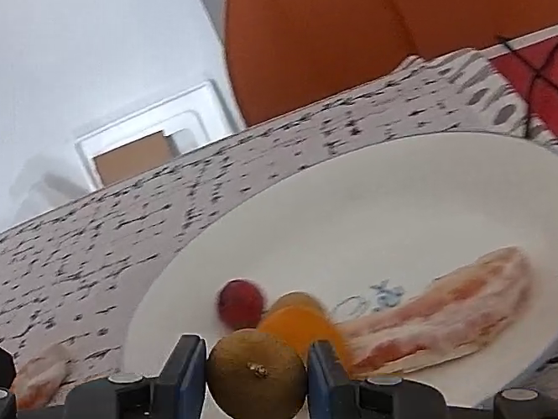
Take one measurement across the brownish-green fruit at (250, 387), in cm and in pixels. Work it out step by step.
Real span: about 1.8 cm
Endpoints: (234, 418), (277, 339)
Apparent span = sqrt((277 - 234)^2 + (418 - 339)^2) = 90 px
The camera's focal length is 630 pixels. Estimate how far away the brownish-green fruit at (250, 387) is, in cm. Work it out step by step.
Distance from the camera = focal length * real span / apparent span = 630 * 1.8 / 90 = 12.6 cm
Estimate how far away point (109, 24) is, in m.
1.710
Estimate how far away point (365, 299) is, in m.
0.277
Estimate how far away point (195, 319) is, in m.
0.288
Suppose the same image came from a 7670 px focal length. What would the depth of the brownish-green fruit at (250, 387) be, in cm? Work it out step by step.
Distance from the camera = focal length * real span / apparent span = 7670 * 1.8 / 90 = 153.4 cm
